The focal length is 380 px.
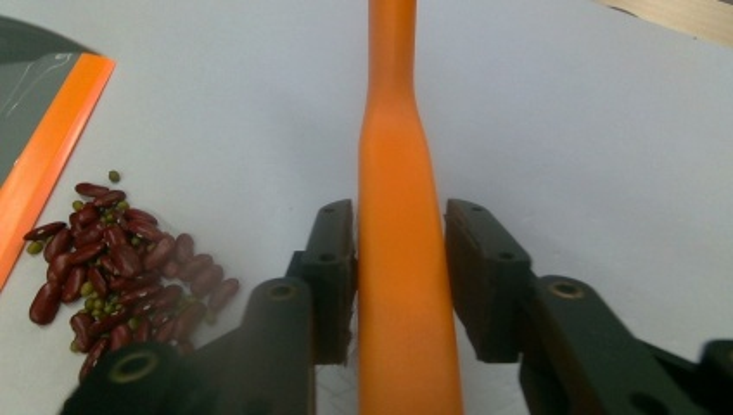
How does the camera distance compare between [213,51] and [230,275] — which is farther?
[213,51]

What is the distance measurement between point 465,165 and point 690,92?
0.152 metres

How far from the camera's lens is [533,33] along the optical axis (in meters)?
0.245

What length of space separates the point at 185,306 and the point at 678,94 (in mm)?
287

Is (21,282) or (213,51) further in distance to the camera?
(213,51)

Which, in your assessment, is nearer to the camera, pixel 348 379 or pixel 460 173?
pixel 348 379

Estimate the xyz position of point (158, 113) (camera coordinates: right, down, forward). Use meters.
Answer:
(-0.113, -0.051, 0.204)

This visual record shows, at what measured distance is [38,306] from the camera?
146mm

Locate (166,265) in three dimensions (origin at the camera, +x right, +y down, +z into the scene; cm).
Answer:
(-8.4, 2.5, 15.7)

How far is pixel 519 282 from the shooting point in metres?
0.071

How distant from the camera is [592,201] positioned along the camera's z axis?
18.3cm

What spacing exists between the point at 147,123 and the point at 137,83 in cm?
3.4

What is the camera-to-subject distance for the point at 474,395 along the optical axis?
13.9 cm

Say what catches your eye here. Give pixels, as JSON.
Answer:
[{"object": "orange brush handle", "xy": [401, 217]}]

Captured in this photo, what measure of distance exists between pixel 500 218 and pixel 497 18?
0.510ft

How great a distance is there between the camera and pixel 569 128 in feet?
0.675

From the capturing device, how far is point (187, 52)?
0.750ft

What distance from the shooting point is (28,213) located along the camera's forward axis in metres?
0.170
